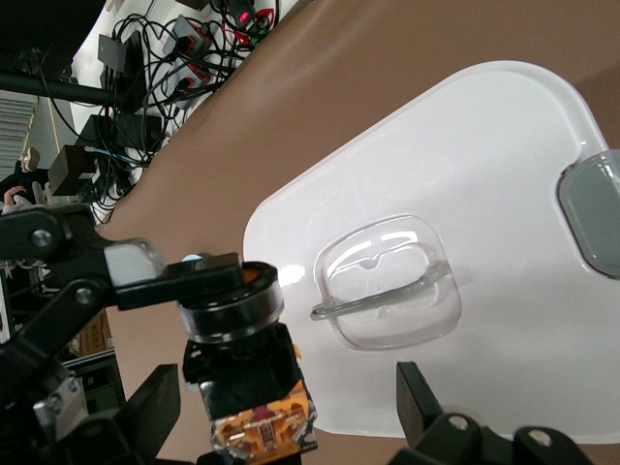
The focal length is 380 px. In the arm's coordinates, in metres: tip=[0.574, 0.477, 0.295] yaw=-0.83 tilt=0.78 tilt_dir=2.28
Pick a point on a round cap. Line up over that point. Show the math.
Round cap: pixel (242, 334)
Where the gripper would land: (438, 302)
Gap right in the image ~ 0.025 m, ignoring height (the point only appears left of the landing spot because of the viewpoint)
Gap up in the image ~ 0.033 m, ignoring height (the point only appears below the landing spot because of the viewpoint)
Image right, in the arm's axes = (cos(yaw), sin(yaw)) = (cos(-0.83), sin(-0.83)) = (0.675, -0.738)
Image up, in the arm's axes = (-sin(yaw), cos(yaw)) = (0.738, 0.675)
Move = gap right * image right + gap up * image up = 0.025 * (0.675, -0.738) + 0.033 * (0.738, 0.675) = (0.041, 0.004) m
Goal = tip + move = (0.574, 0.477) + (0.041, 0.004) = (0.615, 0.481) m
Length of the move = sqrt(0.041**2 + 0.004**2) = 0.041 m
Already lined up (within 0.02 m)? 0.041 >= 0.02, so no
